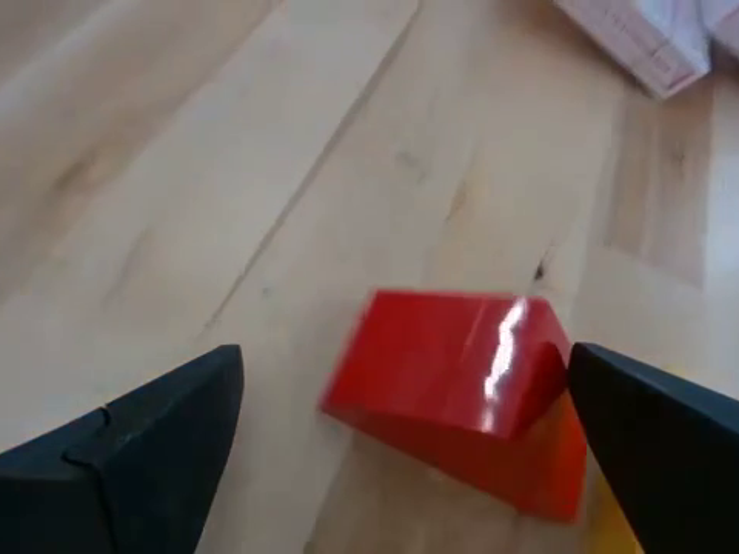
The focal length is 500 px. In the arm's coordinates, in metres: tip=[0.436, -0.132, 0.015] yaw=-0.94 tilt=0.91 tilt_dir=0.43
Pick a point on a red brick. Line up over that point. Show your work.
Red brick: pixel (465, 391)
Spot straight below the gripper: (414, 368)
Gap right in the picture ~ 0.007 m
Gap up in the picture ~ -0.008 m
Picture right, in the arm's axes = (cos(yaw), sin(yaw)) = (cos(-0.94), sin(-0.94)) = (0.590, -0.808)
Picture up, in the arm's axes = (-sin(yaw), cos(yaw)) = (0.808, 0.590)
Move = gap right * picture right + gap up * picture up = 0.007 * (0.590, -0.808) + (-0.008) * (0.808, 0.590) = (-0.002, -0.010) m
New position = tip + move = (0.436, -0.132) + (-0.002, -0.010) = (0.434, -0.142) m
Length of the move = sqrt((-0.002)**2 + (-0.010)**2) = 0.010 m
Already lined up (within 0.02 m)? 0.010 < 0.02, so yes
